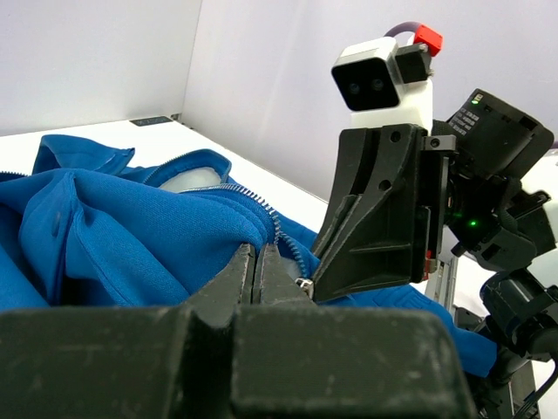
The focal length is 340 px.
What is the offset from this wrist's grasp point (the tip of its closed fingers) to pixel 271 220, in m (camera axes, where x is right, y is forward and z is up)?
(0.005, 0.008, 0.013)

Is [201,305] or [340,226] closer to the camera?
[201,305]

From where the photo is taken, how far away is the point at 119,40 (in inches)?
25.82

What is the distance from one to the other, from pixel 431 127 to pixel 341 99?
0.51 metres

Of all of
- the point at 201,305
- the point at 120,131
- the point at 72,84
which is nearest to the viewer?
the point at 201,305

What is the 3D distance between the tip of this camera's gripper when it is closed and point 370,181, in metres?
0.10

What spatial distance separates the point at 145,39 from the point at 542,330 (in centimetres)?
81.0

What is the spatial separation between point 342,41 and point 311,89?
4.28 inches

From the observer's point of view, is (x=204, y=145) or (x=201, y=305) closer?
(x=201, y=305)

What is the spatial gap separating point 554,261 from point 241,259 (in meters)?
0.40

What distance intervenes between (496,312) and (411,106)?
12.44 inches

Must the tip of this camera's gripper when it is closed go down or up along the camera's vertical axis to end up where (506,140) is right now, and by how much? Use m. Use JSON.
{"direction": "up", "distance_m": 0.069}

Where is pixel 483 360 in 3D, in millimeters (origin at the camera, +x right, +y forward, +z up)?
(259, 416, -182)

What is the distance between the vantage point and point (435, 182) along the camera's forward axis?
0.22 metres

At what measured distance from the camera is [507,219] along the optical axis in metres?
0.28

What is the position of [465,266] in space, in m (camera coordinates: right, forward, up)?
(0.379, 0.668, -0.106)

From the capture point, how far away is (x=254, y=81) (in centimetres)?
78.2

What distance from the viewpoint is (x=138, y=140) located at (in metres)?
0.69

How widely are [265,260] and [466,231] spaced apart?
0.787ft

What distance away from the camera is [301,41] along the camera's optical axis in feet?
2.31

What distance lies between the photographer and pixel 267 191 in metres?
0.69

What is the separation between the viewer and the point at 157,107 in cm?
82.8

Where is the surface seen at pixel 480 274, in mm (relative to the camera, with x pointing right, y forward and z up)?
(406, 661, -120)

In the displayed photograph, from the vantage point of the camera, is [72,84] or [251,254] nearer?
[251,254]

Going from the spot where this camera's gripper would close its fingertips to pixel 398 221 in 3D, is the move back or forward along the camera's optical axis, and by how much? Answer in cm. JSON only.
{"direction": "forward", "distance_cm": 5.9}

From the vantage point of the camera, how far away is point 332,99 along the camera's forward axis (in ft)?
2.34

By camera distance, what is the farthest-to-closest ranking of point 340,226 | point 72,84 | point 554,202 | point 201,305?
point 72,84 > point 554,202 > point 340,226 > point 201,305
